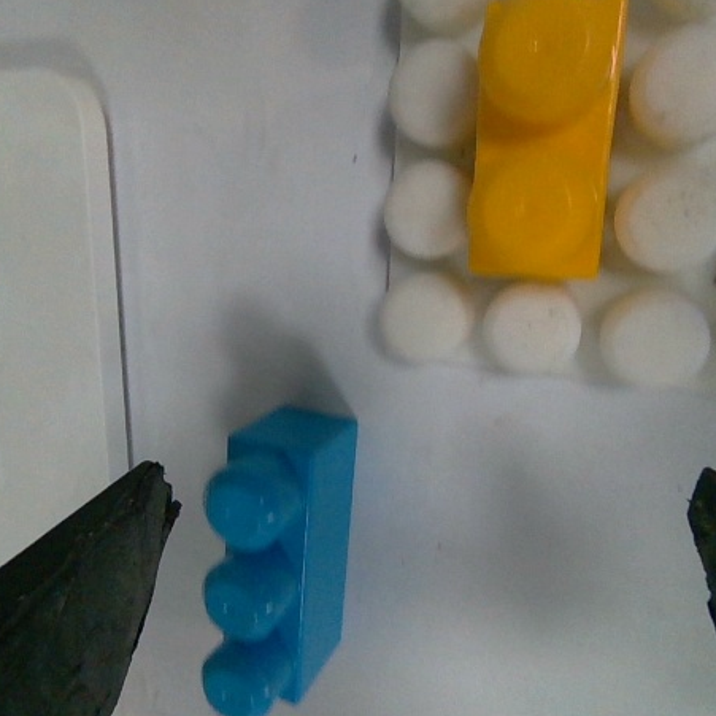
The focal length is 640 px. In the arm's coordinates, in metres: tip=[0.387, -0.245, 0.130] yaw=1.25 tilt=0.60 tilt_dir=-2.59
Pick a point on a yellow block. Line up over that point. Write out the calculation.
Yellow block: pixel (553, 35)
Spot straight below the gripper: (552, 385)
Offset right in the picture ≈ 0.007 m
Offset up in the picture ≈ 0.081 m
Picture right, in the arm's axes = (cos(yaw), sin(yaw)) = (cos(1.25), sin(1.25)) = (0.315, 0.949)
Picture up, in the arm's axes = (-sin(yaw), cos(yaw)) = (-0.949, 0.315)
Move = offset right · picture right + offset up · picture up = 0.007 · (0.315, 0.949) + 0.081 · (-0.949, 0.315) = (-0.075, 0.032) m
Target = tip + move = (0.387, -0.245) + (-0.075, 0.032) = (0.312, -0.213) m
Length of the move = √((-0.075)² + 0.032²) = 0.082 m
Lined up before moving (within 0.02 m)? 0.082 ≥ 0.02, so no
